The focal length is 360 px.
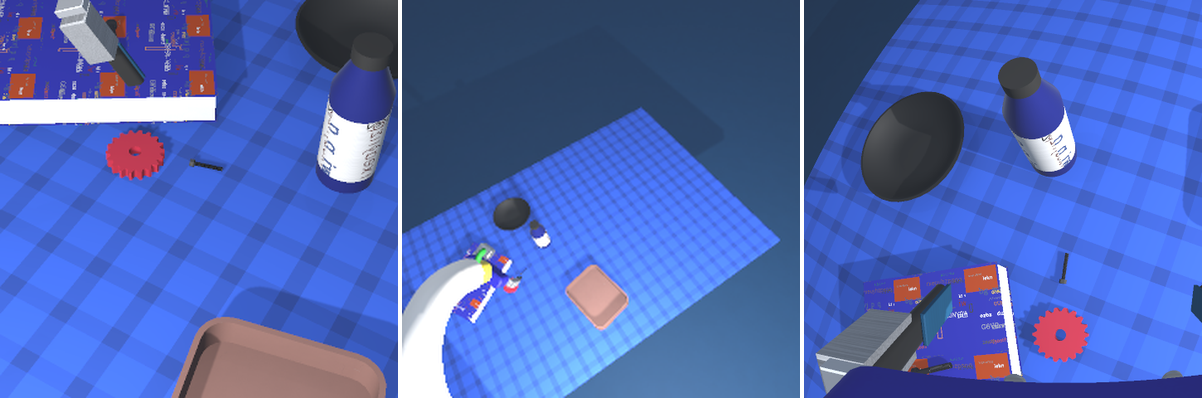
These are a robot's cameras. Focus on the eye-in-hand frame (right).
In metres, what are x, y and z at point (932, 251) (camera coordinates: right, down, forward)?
(-0.078, 0.056, 0.391)

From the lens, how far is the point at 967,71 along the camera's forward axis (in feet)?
1.509

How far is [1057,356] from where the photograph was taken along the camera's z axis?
1.007 ft

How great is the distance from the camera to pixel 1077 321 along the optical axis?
312 mm

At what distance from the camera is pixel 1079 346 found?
30.4 centimetres

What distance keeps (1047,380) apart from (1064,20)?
0.435 metres

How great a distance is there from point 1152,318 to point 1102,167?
16.0 cm

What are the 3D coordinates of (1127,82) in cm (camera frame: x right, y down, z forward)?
(14.1, -13.5, 38.3)

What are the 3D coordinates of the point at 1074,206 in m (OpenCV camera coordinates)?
(0.072, 0.007, 0.357)

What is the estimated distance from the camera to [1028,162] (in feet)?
1.274

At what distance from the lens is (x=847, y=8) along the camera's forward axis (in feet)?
6.013

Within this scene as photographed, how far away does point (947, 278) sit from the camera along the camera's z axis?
339 mm

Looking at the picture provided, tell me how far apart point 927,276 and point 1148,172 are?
0.800 ft

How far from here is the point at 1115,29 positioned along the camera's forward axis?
0.413 meters

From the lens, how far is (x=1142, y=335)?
0.297 m
